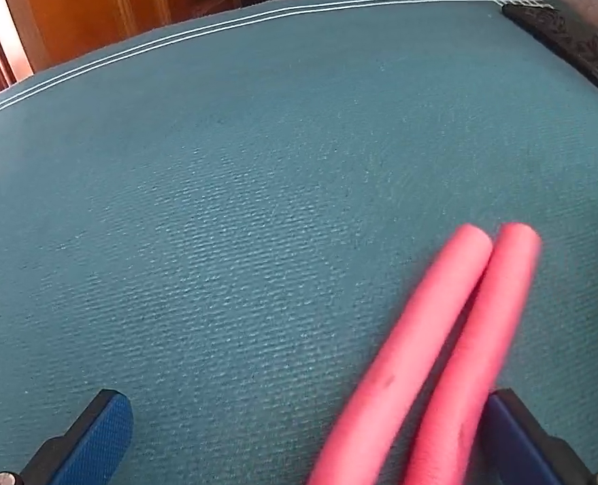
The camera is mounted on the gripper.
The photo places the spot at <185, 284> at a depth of 14.5 centimetres.
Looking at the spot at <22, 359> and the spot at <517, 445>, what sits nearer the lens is the spot at <517, 445>.
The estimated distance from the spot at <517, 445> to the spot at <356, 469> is 3.9 centimetres.
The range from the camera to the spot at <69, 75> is 29.0 centimetres.
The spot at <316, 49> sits 26.0 centimetres from the camera.
